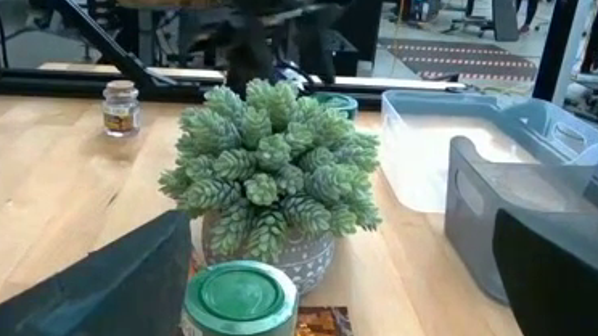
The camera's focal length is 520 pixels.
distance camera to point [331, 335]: 0.341m
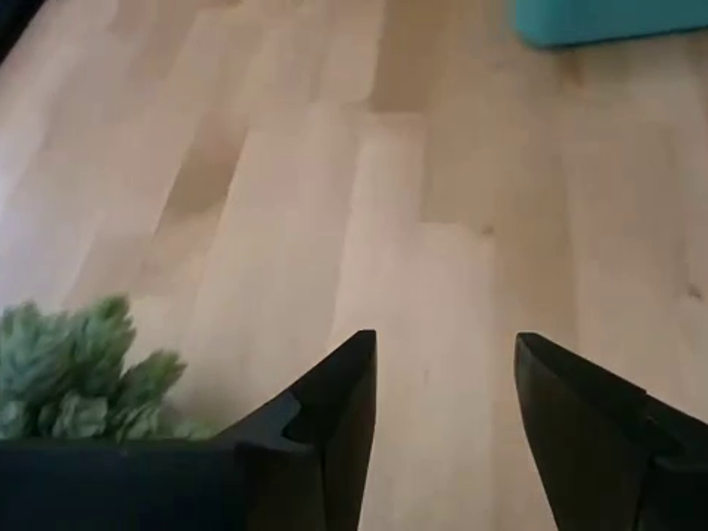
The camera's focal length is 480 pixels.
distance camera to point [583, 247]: 0.276m
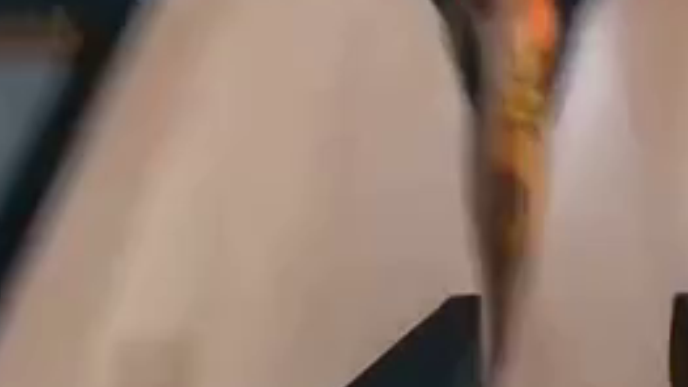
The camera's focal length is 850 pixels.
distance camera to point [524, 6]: 0.179m
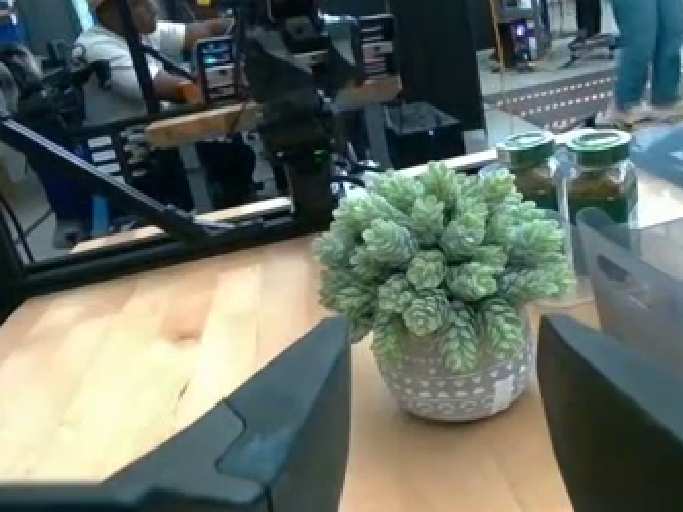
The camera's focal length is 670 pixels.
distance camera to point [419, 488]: 0.347m
